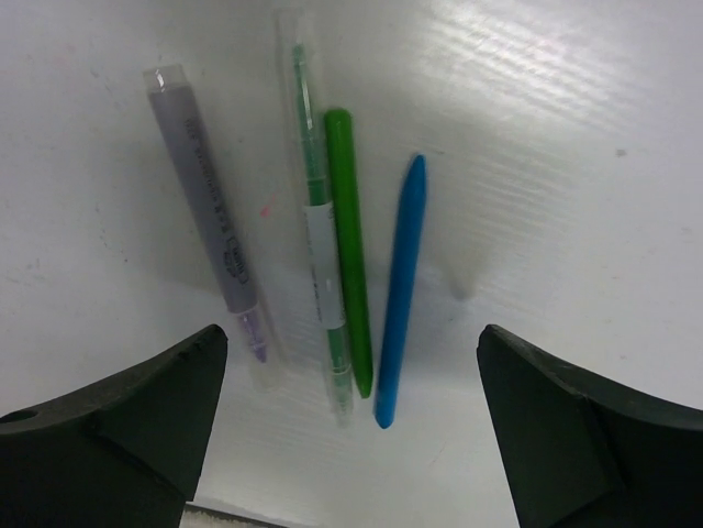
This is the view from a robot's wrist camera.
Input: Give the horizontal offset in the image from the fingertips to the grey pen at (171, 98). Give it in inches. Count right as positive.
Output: -2.1
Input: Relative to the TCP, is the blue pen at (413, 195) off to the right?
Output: yes
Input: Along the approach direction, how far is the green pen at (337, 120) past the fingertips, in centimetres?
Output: 3.5
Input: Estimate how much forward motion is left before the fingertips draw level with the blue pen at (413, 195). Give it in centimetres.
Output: 2.7
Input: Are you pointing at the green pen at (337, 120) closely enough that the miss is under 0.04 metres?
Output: no
